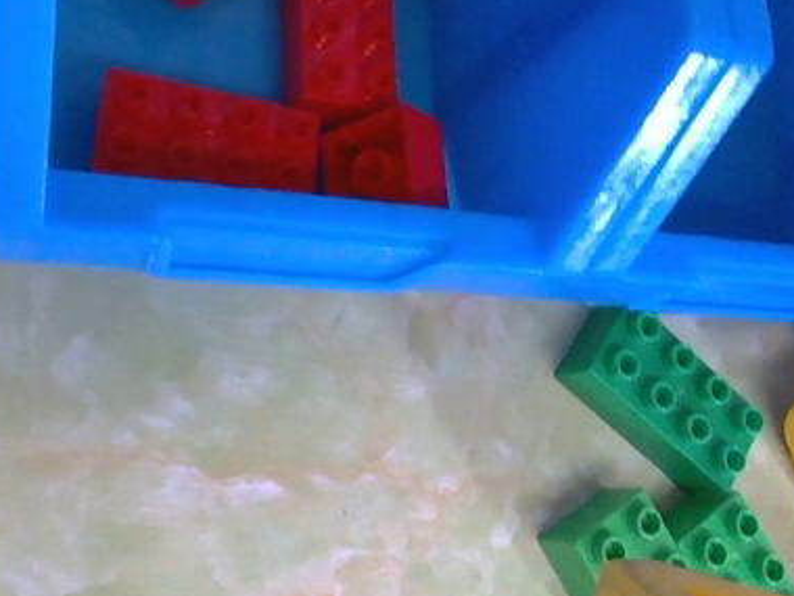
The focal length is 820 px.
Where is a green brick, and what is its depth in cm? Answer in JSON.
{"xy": [627, 367], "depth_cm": 26.2}
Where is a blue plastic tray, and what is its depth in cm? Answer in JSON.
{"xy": [586, 30], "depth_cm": 20.8}
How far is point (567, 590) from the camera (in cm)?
25.9
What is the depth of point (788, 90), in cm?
32.5
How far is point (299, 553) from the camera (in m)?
0.238
